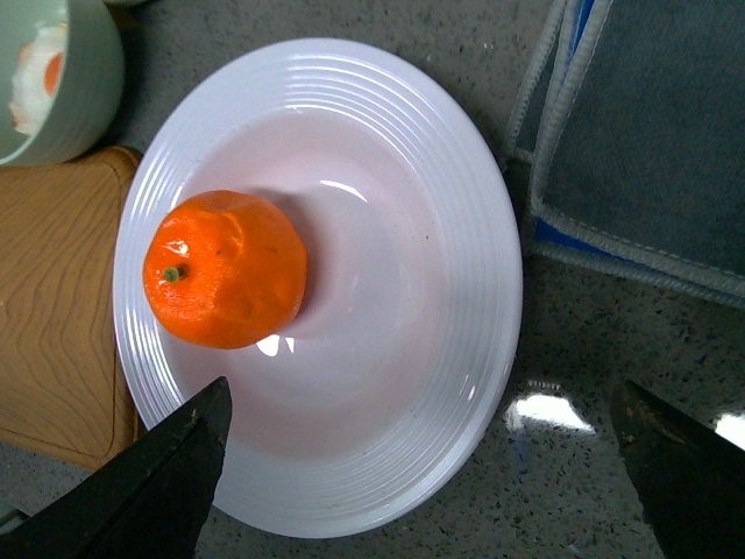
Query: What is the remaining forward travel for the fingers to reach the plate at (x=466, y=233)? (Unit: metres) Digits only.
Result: 0.082
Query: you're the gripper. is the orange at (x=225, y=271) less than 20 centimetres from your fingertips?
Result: Yes
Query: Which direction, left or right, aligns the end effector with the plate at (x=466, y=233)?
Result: right
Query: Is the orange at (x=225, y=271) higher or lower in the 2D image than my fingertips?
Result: Higher
